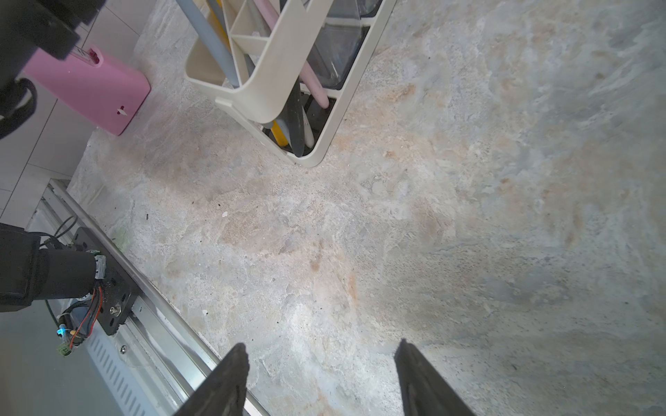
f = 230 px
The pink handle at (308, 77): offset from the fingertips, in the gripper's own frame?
1.4 cm to the left, 10.2 cm up, 18.0 cm forward.
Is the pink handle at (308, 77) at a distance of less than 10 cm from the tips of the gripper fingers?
No.
